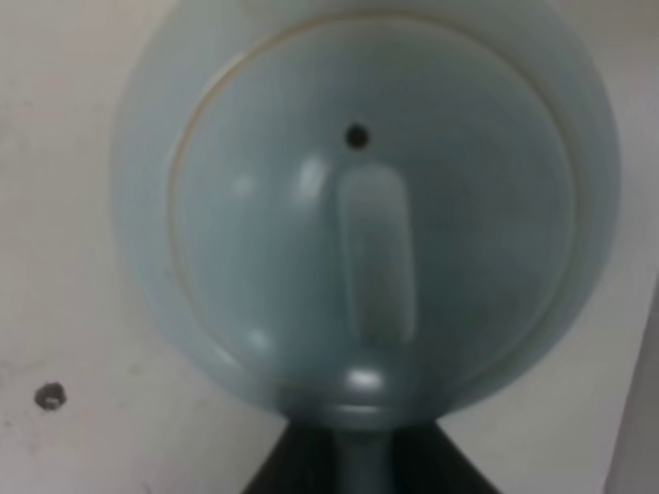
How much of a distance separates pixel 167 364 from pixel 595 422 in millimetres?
234

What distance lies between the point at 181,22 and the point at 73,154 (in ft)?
0.152

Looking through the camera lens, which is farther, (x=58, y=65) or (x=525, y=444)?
(x=525, y=444)

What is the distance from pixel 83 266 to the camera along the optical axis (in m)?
0.187

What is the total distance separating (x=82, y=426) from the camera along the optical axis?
0.211 m

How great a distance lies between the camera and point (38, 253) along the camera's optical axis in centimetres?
18.0

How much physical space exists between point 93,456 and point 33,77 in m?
0.128

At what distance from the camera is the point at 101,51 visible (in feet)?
0.537

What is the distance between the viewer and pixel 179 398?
0.222m

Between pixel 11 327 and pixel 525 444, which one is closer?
pixel 11 327

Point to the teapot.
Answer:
(360, 206)

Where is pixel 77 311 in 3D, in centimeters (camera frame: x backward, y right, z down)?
(-19.2, -7.7, 1.9)

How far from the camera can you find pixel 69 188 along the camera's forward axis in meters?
0.176

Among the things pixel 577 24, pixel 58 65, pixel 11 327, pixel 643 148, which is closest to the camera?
pixel 58 65

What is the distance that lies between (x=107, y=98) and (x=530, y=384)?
0.742 ft

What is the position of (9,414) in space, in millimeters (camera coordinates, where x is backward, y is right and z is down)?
(-198, -101, 52)

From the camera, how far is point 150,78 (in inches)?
6.60

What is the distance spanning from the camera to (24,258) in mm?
179
